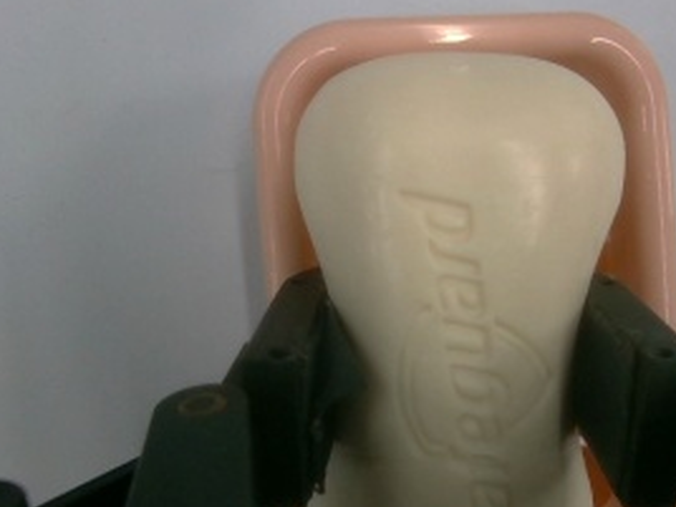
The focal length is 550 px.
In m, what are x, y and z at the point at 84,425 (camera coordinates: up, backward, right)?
(-0.042, -0.141, -0.062)

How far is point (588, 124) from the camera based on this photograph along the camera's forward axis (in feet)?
0.259

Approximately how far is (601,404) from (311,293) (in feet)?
0.159

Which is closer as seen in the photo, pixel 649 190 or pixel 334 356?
pixel 334 356

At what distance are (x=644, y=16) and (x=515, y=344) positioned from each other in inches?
4.47

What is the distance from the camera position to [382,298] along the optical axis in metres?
0.081

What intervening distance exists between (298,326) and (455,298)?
0.023m

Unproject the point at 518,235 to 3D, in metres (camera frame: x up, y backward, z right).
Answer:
(0.003, -0.076, 0.026)

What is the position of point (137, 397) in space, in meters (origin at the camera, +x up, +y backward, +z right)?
(-0.036, -0.141, -0.049)

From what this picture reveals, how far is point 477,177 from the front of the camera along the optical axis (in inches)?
2.99

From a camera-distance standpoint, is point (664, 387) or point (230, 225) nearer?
point (664, 387)

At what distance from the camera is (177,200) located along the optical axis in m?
0.139

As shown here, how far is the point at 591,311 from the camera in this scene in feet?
0.269

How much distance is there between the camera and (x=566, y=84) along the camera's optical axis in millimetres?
82

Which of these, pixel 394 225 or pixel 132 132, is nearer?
pixel 394 225

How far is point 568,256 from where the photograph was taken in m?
0.079

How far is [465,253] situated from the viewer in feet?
0.253

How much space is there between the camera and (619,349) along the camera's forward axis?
0.239 ft

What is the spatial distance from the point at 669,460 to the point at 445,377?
0.032 meters

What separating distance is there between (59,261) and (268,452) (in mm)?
91

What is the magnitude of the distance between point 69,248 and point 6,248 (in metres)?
0.014
